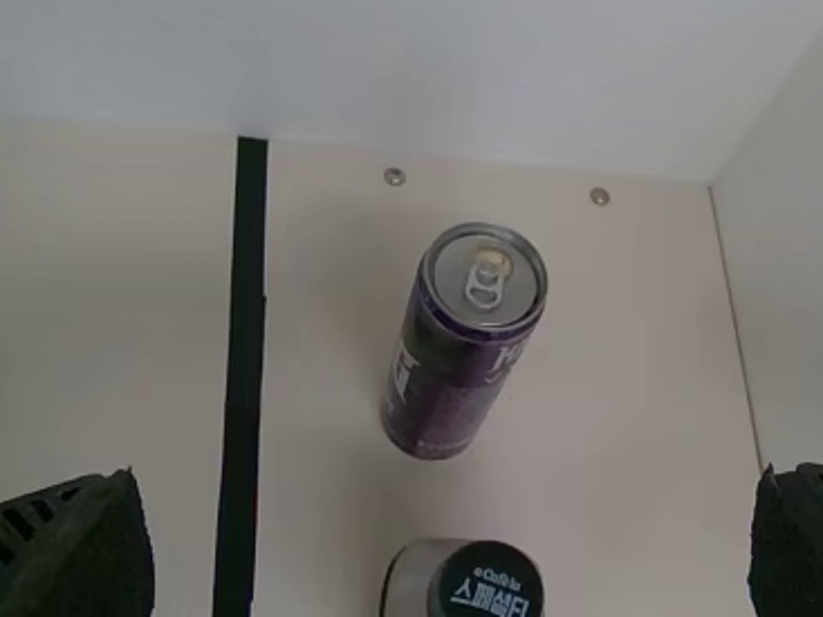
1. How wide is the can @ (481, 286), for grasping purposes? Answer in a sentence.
A grasp on the can @ (481, 286) requires a jaw opening of about 5.3 centimetres.
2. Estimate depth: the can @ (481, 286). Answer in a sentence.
The camera sees the can @ (481, 286) at a depth of 37.4 centimetres.
